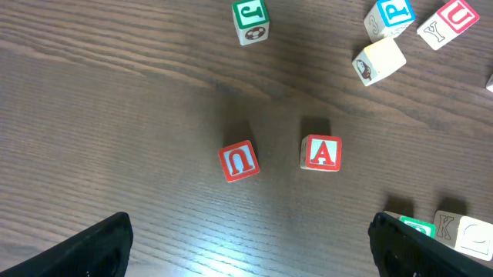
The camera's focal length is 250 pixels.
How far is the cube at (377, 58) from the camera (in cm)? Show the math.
Actual size ≈ 3.2 cm
Opposite edges: (370, 46), (387, 76)
Apparent size = √((387 − 370)² + (76 − 46)²) = 34 px
Distance from the camera = focal length × actual size ÷ apparent size = 250 × 3.2 ÷ 34 = 23.5 cm
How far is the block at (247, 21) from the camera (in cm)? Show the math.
Actual size ≈ 3.2 cm
Opposite edges: (235, 24), (268, 16)
Apparent size = √((268 − 235)² + (24 − 16)²) = 34 px
Distance from the camera = focal length × actual size ÷ apparent size = 250 × 3.2 ÷ 34 = 23.5 cm
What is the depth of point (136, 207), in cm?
24.3
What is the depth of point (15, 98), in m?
0.261
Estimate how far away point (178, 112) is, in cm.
25.6
